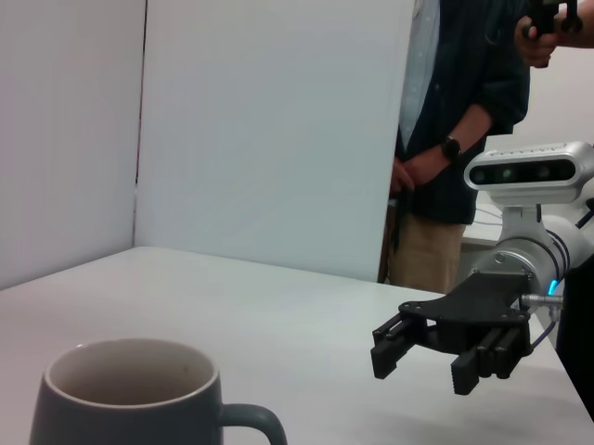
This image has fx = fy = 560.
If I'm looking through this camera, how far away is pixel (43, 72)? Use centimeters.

65.2

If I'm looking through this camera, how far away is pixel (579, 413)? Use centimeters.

46.5

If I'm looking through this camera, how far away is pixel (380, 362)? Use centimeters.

36.1

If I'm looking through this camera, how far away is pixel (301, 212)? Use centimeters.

85.1

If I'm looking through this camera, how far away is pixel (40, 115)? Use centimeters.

66.0

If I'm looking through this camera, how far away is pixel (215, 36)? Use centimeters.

83.4

